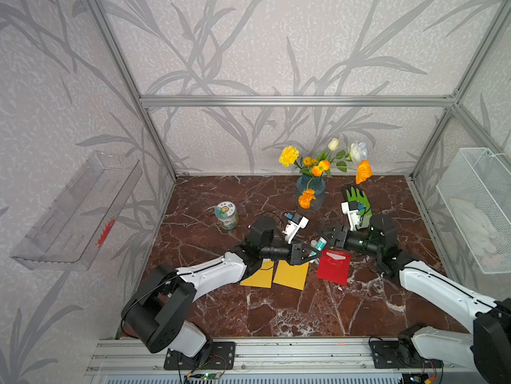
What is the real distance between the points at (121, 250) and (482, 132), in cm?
130.3
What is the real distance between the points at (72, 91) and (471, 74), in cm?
124.2
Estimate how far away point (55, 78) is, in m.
0.64
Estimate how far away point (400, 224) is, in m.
1.05
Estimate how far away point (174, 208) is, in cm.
111.4
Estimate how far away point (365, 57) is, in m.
0.87
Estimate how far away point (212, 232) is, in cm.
103.9
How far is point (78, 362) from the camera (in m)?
0.71
